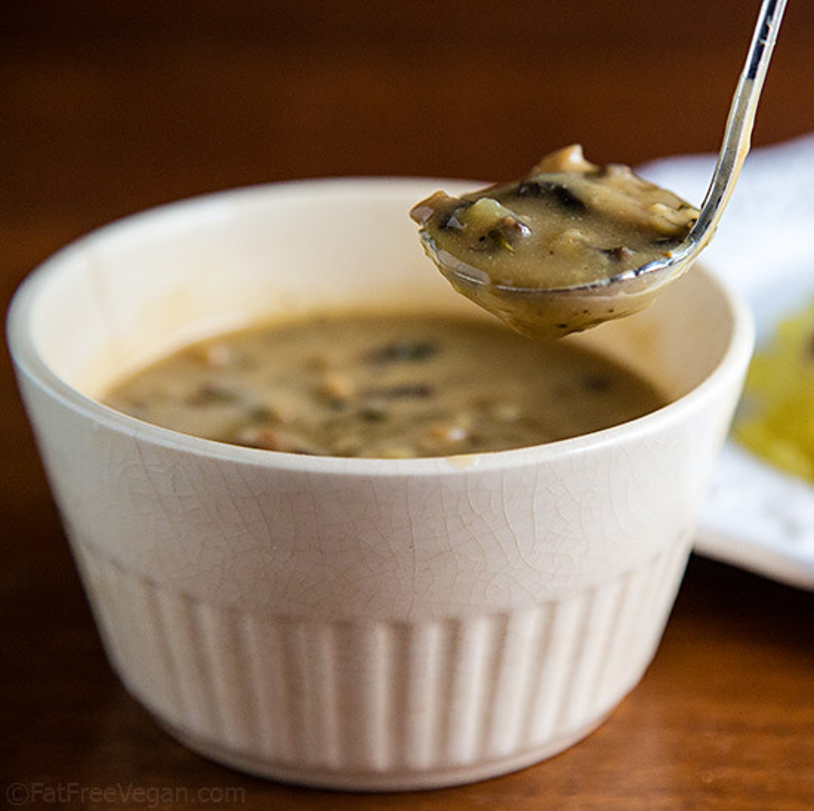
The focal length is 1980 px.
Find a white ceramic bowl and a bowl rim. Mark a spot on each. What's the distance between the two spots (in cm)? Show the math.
White ceramic bowl: at (358, 546), depth ≈ 28.4 cm
Bowl rim: at (302, 460), depth ≈ 28.0 cm
Gap in the image plane ≈ 1.5 cm
Depth gap = 28.4 - 28.0 = 0.4 cm
Straight-line distance = √(gap in the image plane² + depth gap²) = √(1.5² + 0.4²) = 1.6 cm
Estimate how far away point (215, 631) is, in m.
0.30
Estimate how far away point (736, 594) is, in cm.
35.6
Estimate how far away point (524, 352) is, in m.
0.37
